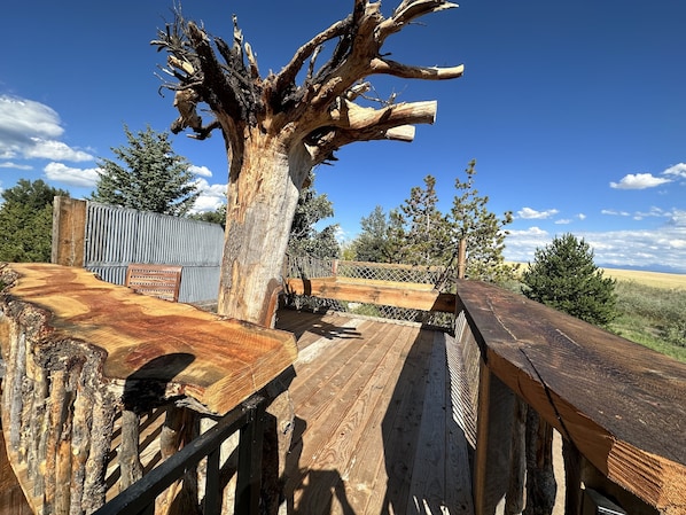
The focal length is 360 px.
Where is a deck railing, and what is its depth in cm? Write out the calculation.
Position in the image: (212, 471)
Opposite edges: (95, 513), (263, 430)
Span in the image = sqrt((263 - 95)^2 + (513 - 430)^2) = 187 px
Actual span ≈ 55.0 cm
Depth = focal length * actual span / span in the image = 360 * 55.0 / 187 = 105.9 cm
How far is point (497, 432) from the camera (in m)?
1.558
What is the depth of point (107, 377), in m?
1.080
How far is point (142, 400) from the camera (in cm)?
108.5
